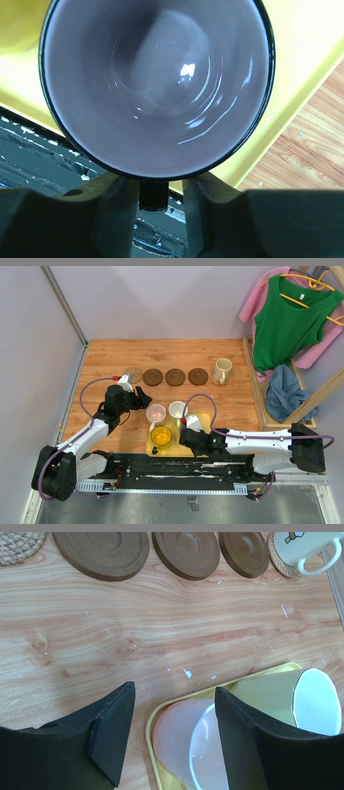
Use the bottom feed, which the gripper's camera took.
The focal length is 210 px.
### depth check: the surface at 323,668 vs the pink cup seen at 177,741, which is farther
the surface at 323,668

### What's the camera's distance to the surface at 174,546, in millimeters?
roughly 287 millimeters

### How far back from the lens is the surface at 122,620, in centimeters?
roughly 24.6 centimeters

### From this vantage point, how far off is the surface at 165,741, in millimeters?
roughly 198 millimeters

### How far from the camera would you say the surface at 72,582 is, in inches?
roughly 8.9 inches

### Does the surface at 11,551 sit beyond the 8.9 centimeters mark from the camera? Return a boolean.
true

